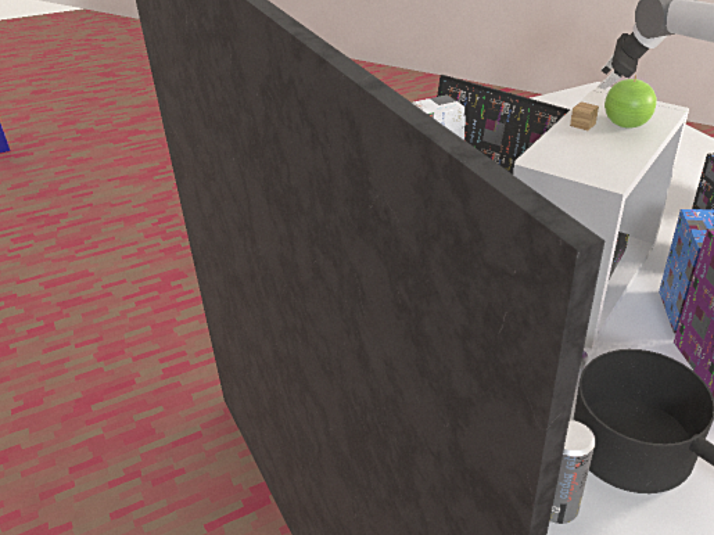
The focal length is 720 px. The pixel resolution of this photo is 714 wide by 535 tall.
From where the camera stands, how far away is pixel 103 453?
184.7 centimetres

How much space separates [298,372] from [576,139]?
1.791 ft

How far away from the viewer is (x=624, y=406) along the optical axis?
990 millimetres

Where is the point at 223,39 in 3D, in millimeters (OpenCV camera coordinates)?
(-161, -279, 910)

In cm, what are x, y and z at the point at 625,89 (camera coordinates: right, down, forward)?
(40.4, -26.8, 105.5)

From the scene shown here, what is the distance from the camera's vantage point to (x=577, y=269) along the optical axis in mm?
398

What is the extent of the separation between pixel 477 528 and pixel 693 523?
1.216ft

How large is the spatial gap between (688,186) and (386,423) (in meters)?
1.036

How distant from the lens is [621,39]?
165.1cm

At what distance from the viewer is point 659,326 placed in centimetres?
113.1

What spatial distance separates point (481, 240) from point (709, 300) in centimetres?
65.7

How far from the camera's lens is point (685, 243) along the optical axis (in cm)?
107.5

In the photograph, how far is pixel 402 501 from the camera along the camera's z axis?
2.665 ft

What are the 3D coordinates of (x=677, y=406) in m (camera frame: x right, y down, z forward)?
(0.442, 0.193, 0.956)

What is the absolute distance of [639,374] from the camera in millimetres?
973

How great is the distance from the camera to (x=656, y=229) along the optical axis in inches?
50.17
